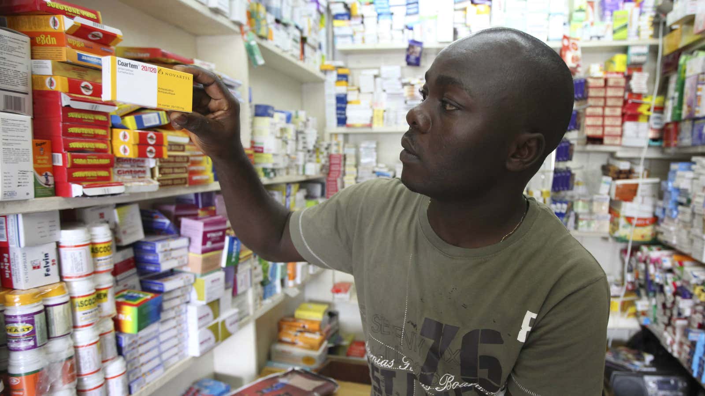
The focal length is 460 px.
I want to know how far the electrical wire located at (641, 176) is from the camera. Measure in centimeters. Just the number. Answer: 184.0
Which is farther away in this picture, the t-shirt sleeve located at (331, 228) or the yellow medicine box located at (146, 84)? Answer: t-shirt sleeve
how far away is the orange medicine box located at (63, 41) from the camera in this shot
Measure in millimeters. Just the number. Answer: 666
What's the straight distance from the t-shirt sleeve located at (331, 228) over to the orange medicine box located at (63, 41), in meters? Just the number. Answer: 0.480
